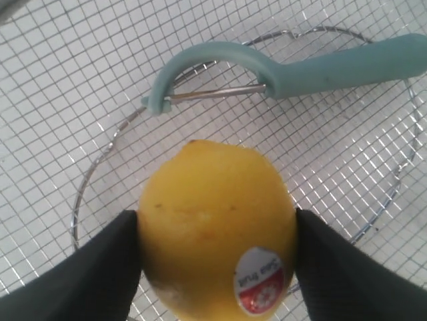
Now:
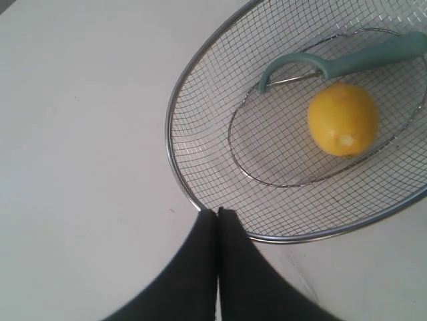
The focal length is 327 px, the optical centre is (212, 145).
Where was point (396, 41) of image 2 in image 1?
[381, 53]
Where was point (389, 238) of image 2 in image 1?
out of view
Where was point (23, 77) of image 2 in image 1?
out of view
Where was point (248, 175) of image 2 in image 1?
hidden
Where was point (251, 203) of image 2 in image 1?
out of view
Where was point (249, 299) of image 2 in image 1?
on the gripper
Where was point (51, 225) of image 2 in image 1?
out of view
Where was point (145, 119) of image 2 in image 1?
out of view
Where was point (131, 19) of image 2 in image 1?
out of view
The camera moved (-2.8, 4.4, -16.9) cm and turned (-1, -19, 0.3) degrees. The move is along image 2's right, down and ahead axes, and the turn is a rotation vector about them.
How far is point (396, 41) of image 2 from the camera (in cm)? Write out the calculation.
Match in image 1: (381, 53)
Lens distortion: small
With the camera's turn undone = (381, 53) rotated by (1, 19, -0.3) degrees = (556, 18)
Parallax in x = 556 - 396 = 160 px
Pixels from centre = 556 - 212 = 344 px
Depth = (focal length · move right - pixels from centre · move ahead) / parallax = (327 · (-2.8) - 344 · (-16.9)) / 160 = (-915.6 - (-5813.6)) / 160 = 4898 / 160 = 30.6 cm
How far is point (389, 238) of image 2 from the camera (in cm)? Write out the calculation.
Match in image 1: out of view, so can't triangulate
Depth by eye ≈ 30.3 cm
